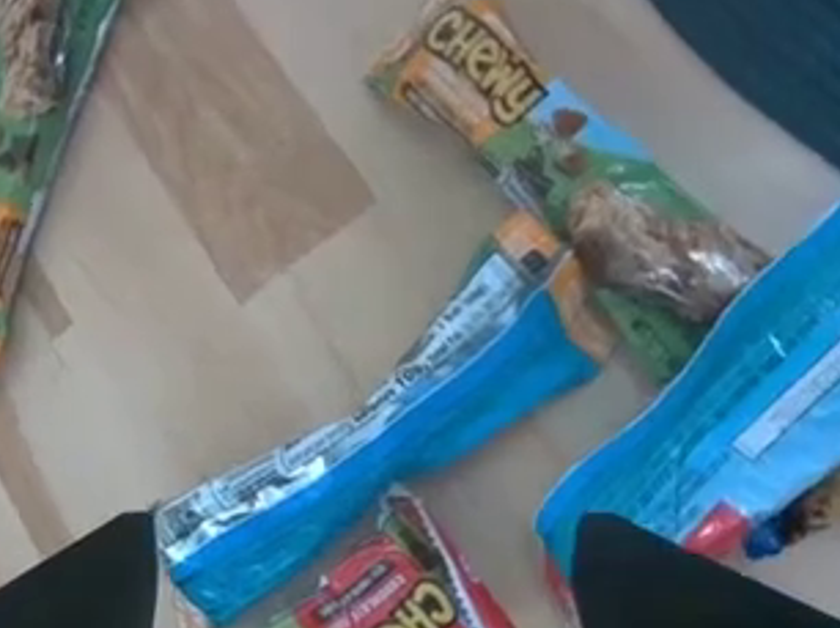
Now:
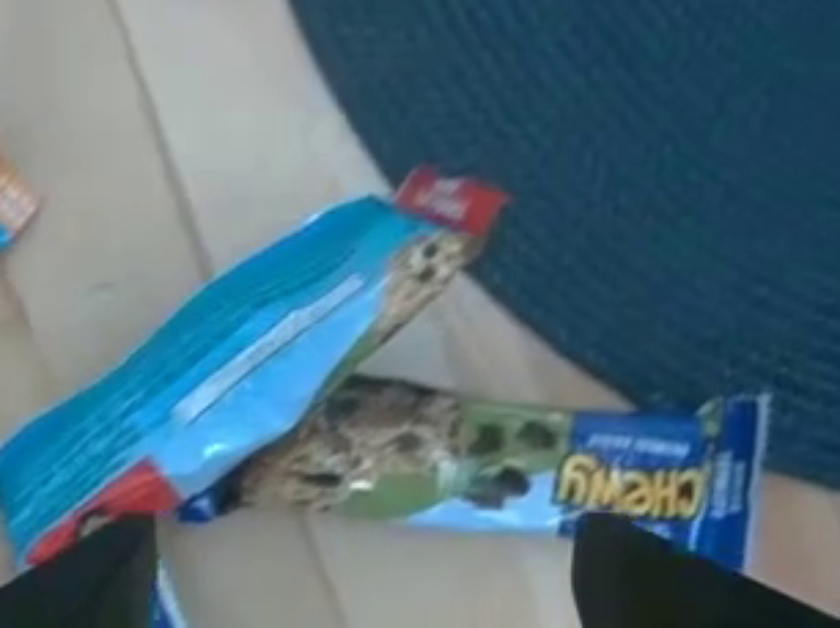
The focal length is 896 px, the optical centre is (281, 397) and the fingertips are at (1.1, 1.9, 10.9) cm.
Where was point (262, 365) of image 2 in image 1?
[833, 390]
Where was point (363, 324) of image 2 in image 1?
out of view
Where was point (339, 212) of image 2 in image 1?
out of view
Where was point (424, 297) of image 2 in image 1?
out of view
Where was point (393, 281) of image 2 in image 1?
out of view
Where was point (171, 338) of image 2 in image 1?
[708, 377]
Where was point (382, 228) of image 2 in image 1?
out of view
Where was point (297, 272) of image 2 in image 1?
[834, 283]
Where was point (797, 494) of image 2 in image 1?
out of view
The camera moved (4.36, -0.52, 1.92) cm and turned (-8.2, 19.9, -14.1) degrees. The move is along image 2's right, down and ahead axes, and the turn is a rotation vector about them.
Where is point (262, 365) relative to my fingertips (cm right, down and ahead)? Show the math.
In image 1: (833, 390)
Lens distortion: small
Without the rotation = (833, 390) rotated by (8.2, -19.9, 14.1) degrees = (472, 353)
Parallax in x = 472 - 262 = 210 px
Pixels from centre = 472 - 281 = 191 px
Depth = (focal length * move right - pixels from centre * move ahead) / parallax = (896 * 4.36 - 191 * 1.92) / 210 = (3906.56 - 366.72) / 210 = 3539.84 / 210 = 16.9 cm
Right of the camera = (x - centre x) * depth / focal length = (262 - 281) * 16.9 / 896 = -0.4 cm
Down from the camera = (y - centre y) * depth / focal length = (365 - 397) * 16.9 / 896 = -0.6 cm
From the fingertips = (right, down, depth) - fingertips = (-0.4, -0.6, 16.9) - (1.1, 1.9, 10.9) = (-1.5, -2.5, 6.0) cm
If I closed now, would that point be between the fingertips? no
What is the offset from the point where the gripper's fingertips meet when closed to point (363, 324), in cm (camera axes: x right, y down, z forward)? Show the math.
In image 1: out of view, so can't triangulate
Depth: about 17.0 cm
Right of the camera = (x - centre x) * depth / focal length = (363 - 281) * 17.0 / 896 = 1.6 cm
Down from the camera = (y - centre y) * depth / focal length = (324 - 397) * 17.0 / 896 = -1.4 cm
From the fingertips = (right, down, depth) - fingertips = (1.6, -1.4, 17.0) - (1.1, 1.9, 10.9) = (0.5, -3.3, 6.1) cm
If I closed now, would that point be between the fingertips? no
